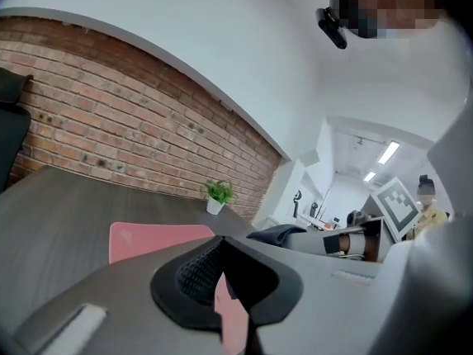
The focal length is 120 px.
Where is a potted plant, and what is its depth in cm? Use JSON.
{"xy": [220, 193], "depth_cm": 75.5}
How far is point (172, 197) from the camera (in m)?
0.72
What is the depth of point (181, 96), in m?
0.60
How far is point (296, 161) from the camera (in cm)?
128.2
